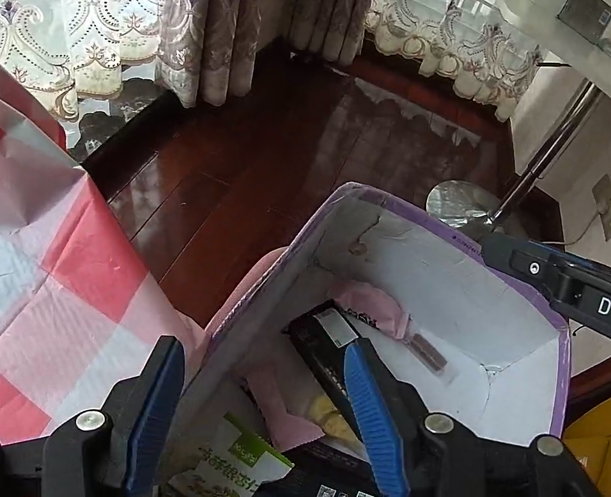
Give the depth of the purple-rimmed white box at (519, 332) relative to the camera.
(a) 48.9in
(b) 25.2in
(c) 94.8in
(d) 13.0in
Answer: (d) 13.0in
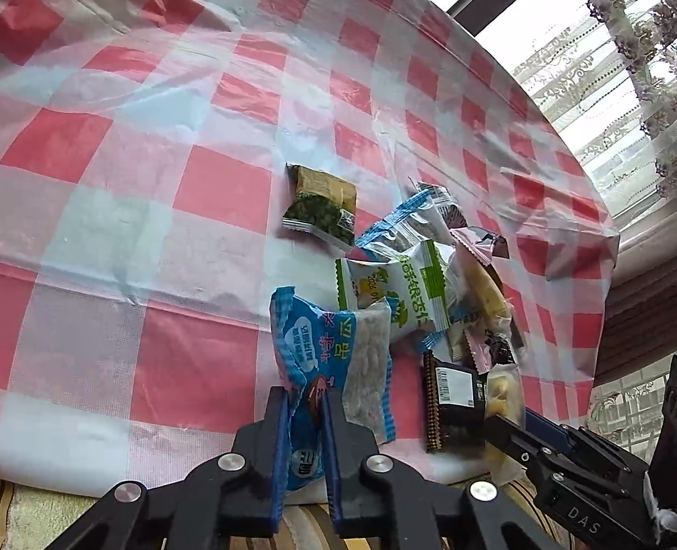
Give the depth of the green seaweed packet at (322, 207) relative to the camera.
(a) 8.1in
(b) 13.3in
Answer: (a) 8.1in
